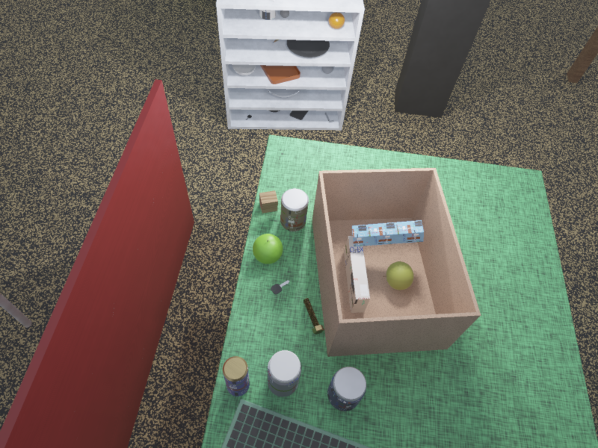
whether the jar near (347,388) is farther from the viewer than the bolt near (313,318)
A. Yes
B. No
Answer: B. No
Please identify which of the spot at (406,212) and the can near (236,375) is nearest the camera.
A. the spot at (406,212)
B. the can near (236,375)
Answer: B. the can near (236,375)
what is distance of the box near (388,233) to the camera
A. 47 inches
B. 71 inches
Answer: A. 47 inches
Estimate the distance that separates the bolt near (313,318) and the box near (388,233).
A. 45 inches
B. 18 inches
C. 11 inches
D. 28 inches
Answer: C. 11 inches
